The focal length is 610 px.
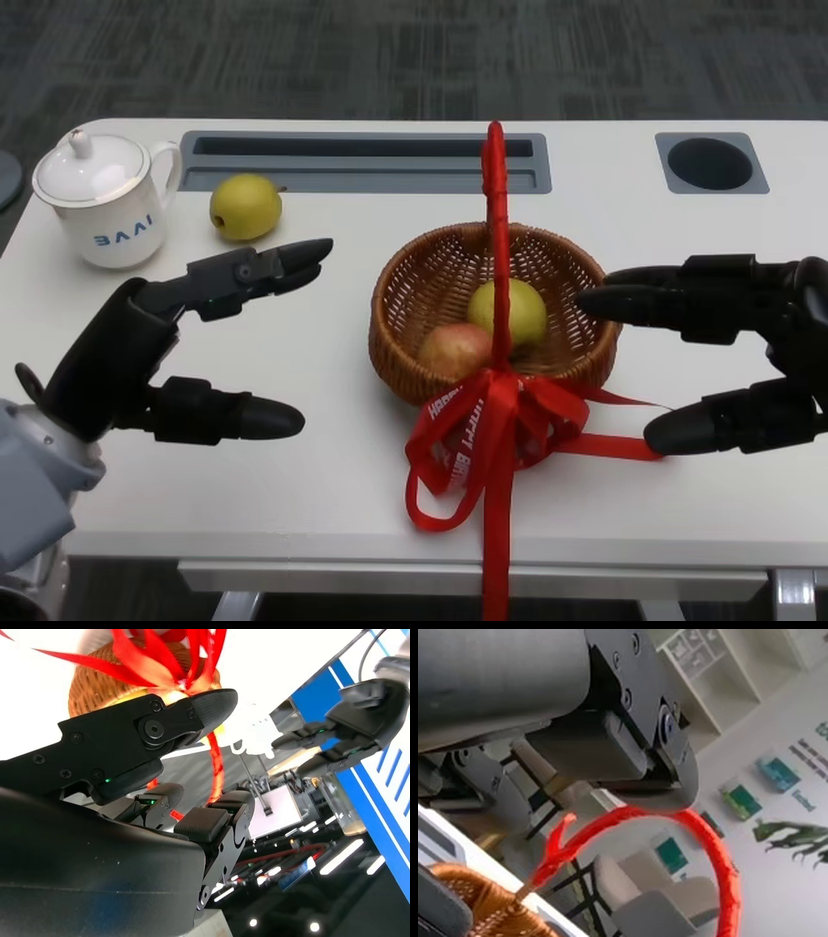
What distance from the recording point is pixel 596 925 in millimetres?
3510

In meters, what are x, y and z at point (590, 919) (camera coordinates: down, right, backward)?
(0.817, -0.192, -3.550)

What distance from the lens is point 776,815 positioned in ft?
11.836

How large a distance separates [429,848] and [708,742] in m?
3.886

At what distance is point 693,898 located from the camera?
322.1cm

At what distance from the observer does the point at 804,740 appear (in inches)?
152.25

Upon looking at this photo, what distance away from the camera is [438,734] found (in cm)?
7.6

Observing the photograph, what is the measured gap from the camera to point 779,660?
14.649 feet

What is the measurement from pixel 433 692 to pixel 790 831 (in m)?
2.382

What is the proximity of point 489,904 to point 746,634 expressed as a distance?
4166 millimetres

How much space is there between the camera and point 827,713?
3.905 metres

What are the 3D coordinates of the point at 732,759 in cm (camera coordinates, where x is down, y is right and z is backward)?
(-14.7, 72.2, -411.9)

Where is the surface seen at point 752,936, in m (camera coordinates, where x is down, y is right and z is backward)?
(0.812, 0.684, -3.166)

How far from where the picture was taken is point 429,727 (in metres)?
0.074

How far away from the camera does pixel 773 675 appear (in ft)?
14.558
